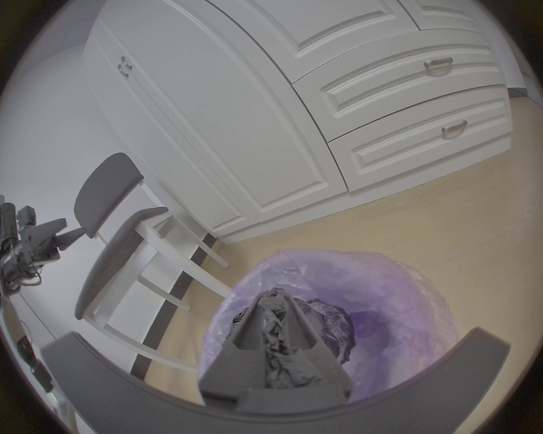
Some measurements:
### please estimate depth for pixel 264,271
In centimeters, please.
19.1 cm

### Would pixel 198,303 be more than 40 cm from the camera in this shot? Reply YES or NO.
YES

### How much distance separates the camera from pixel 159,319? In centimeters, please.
61.3 cm

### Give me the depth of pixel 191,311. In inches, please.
24.8 in

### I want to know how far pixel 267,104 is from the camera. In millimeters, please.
339 mm

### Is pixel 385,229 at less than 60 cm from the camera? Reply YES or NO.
YES

